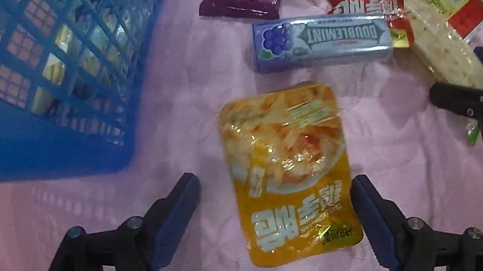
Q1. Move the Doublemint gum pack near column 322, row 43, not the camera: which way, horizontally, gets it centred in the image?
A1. left

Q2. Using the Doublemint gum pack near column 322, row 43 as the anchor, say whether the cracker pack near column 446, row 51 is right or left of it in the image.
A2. right

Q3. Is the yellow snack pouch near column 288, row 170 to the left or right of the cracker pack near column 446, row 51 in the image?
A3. left

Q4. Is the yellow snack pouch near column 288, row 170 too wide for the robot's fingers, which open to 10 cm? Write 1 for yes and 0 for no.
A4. 0

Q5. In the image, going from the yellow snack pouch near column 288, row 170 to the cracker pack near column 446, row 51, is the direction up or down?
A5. up

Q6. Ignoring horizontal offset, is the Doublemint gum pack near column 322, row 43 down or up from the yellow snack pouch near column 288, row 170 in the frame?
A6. up

